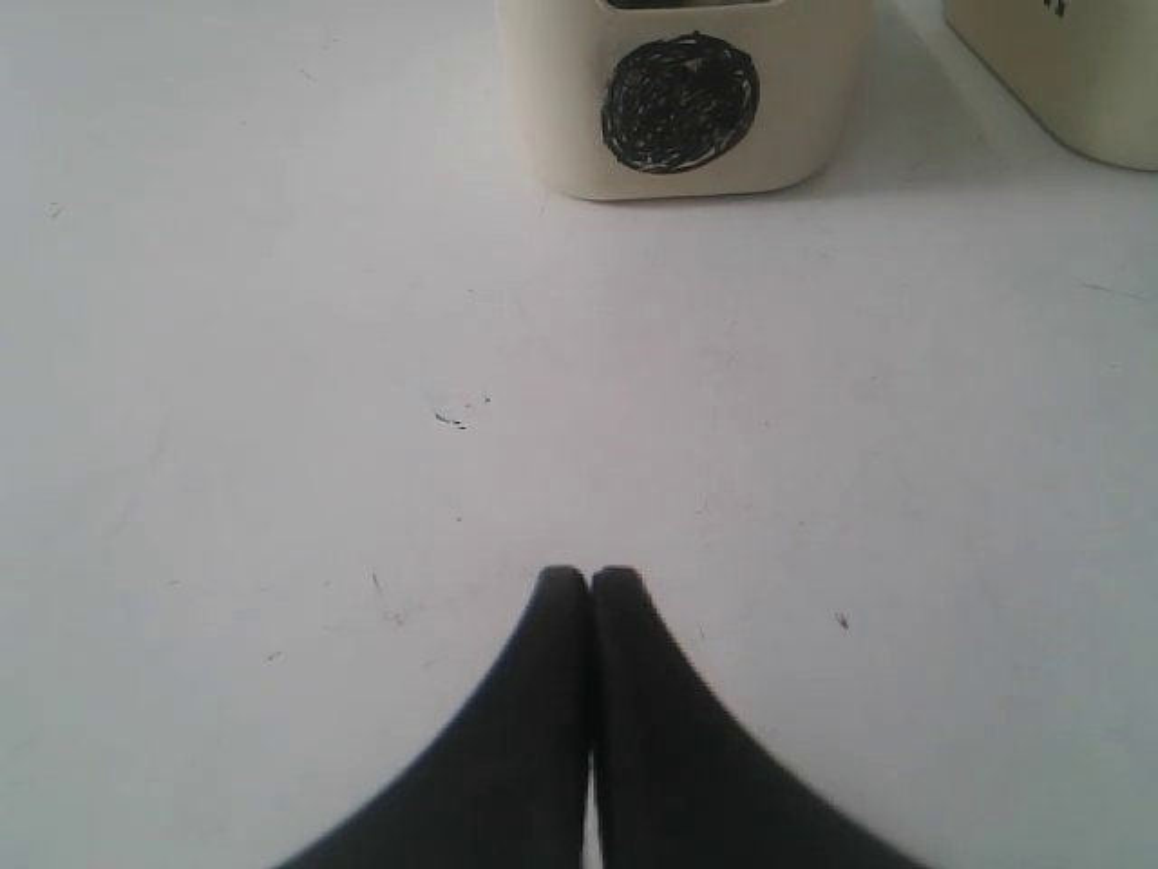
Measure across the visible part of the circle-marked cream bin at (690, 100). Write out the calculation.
True size ≈ 15.2 cm
Edges: (514, 99), (849, 99)
Apparent size = 849 - 514 = 335 px
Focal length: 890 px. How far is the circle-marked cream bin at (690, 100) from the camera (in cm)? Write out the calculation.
Depth = focal length × true size / apparent size = 890 × 15.2 / 335 = 40.4 cm
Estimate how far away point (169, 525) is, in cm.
29.2
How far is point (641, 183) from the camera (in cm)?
41.5
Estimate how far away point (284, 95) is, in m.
0.529
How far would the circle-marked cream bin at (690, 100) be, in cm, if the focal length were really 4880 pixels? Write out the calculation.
Depth = focal length × true size / apparent size = 4880 × 15.2 / 335 = 221.4 cm
